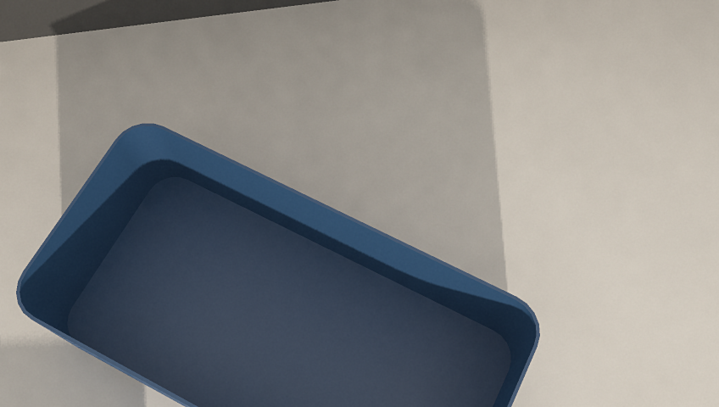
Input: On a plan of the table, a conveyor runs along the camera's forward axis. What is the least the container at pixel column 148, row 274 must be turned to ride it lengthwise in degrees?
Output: 63 degrees.
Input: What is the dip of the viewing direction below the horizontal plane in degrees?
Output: 68 degrees.
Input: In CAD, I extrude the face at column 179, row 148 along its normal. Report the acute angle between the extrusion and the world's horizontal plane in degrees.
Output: 0 degrees.
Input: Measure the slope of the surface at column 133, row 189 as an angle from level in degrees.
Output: 90 degrees.
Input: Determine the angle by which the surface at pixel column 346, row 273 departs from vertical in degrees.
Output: 90 degrees.
